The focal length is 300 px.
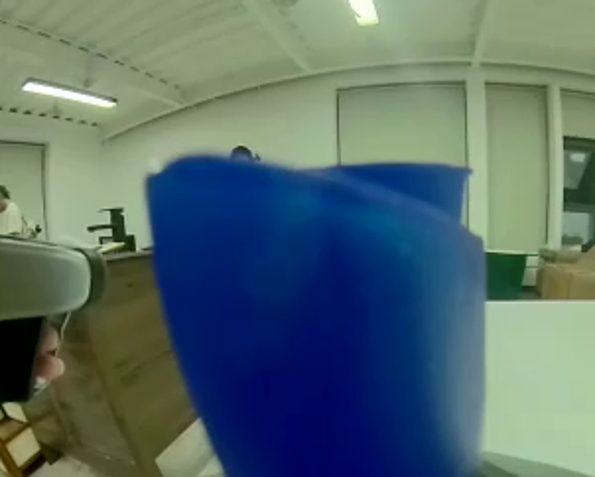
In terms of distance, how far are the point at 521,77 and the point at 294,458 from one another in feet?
13.843

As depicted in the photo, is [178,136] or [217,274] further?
[178,136]

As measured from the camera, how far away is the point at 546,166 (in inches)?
108.42

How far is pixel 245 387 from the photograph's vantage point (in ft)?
0.238

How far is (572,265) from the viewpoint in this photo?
67.69 inches

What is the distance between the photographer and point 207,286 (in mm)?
81

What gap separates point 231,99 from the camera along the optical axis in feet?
14.196

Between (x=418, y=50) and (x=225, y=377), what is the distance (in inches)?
155.97

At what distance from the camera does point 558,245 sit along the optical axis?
8.605ft

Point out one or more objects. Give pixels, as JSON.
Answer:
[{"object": "bottle", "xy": [324, 369]}]

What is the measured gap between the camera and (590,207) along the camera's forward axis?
8.421ft

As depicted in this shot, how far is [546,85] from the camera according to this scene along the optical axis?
2.660 m

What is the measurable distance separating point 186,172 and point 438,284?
0.075 metres

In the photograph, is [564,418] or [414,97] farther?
[414,97]

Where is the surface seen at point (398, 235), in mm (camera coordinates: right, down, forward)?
(24, -1, 70)

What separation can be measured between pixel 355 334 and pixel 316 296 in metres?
0.013

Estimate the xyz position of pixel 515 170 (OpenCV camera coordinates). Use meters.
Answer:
(2.456, -0.949, 2.925)
